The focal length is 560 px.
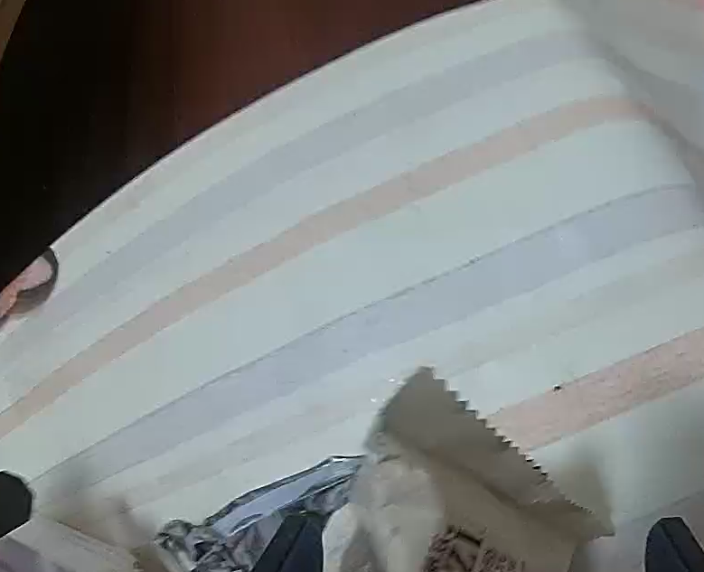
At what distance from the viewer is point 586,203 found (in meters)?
0.156

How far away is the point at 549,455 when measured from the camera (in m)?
0.136

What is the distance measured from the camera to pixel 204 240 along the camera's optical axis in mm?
213

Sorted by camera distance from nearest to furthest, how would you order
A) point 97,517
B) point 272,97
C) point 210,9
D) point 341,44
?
point 97,517
point 272,97
point 341,44
point 210,9

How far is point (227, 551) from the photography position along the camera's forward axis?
0.145 metres

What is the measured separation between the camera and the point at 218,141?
232mm

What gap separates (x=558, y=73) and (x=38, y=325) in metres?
0.253

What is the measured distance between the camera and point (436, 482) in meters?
0.086

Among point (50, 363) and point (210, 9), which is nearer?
point (50, 363)

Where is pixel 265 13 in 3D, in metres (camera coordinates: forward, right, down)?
(0.997, -0.193, -0.534)

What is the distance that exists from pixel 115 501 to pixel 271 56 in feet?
2.891

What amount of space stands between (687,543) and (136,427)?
18.6cm

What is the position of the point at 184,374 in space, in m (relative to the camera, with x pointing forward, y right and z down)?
(0.195, -0.062, 0.030)

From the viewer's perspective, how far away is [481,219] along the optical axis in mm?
168

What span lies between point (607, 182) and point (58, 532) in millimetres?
216

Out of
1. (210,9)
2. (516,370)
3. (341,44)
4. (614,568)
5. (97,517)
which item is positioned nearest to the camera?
(614,568)

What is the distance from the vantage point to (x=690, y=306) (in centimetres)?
13.3

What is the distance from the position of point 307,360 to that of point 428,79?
11.0cm

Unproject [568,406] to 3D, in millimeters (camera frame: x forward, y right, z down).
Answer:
(138, 57, 32)

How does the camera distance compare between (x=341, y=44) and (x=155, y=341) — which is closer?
(x=155, y=341)

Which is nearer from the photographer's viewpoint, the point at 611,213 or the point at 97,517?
the point at 611,213

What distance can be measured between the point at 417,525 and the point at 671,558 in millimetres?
46

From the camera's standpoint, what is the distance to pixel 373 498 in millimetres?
85
